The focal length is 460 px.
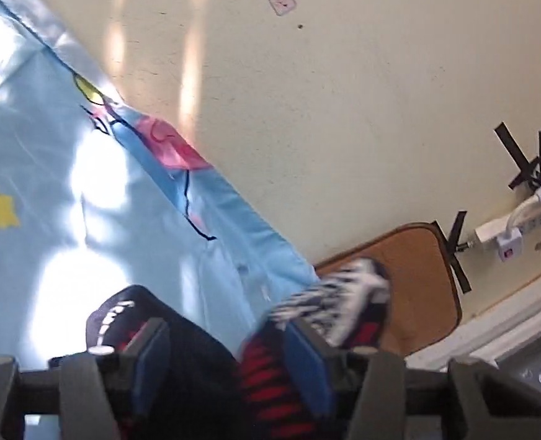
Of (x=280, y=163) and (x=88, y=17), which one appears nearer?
(x=88, y=17)

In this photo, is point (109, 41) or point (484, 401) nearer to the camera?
point (484, 401)

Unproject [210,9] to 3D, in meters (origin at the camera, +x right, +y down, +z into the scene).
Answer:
(-0.059, -0.214, 0.435)

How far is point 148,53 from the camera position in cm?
45.0

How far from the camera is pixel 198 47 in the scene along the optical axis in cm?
45.8

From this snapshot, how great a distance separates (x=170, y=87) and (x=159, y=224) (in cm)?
17.4

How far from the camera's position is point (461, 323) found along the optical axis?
2.897 feet

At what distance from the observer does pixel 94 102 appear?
40.3 cm

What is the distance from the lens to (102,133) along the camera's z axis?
35.3 cm

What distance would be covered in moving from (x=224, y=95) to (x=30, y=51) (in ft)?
0.787

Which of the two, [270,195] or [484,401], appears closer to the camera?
[484,401]

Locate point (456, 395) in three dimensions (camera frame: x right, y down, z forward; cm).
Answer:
(3.6, 3.3, 8.0)

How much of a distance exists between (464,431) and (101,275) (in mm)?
251

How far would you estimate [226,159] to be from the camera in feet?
1.799

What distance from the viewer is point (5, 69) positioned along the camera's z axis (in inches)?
10.79

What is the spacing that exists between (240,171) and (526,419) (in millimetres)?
512

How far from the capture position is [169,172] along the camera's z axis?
1.638 ft

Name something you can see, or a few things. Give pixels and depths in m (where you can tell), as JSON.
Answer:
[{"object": "brown mat", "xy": [414, 287], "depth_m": 0.731}, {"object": "white power strip", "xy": [526, 224], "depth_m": 0.673}, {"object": "small garment", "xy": [197, 355]}]
